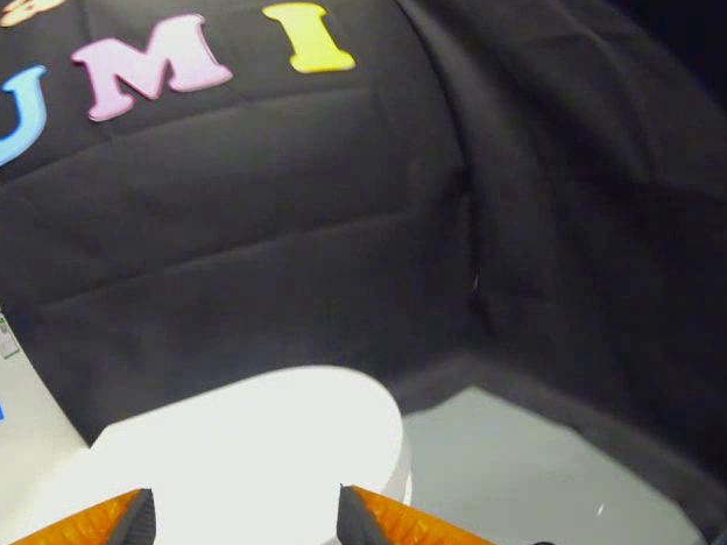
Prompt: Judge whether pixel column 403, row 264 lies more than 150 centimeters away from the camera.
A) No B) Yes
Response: A) No

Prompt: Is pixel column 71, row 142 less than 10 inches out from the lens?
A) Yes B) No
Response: B) No

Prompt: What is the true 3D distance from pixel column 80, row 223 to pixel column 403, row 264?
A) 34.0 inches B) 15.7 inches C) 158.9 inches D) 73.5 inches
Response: A) 34.0 inches

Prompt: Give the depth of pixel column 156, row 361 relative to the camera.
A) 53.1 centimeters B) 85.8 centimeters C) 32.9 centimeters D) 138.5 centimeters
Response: B) 85.8 centimeters

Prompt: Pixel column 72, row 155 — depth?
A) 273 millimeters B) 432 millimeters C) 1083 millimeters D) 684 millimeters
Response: D) 684 millimeters

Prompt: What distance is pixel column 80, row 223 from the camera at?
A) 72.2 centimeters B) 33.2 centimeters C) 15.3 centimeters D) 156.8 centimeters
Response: A) 72.2 centimeters

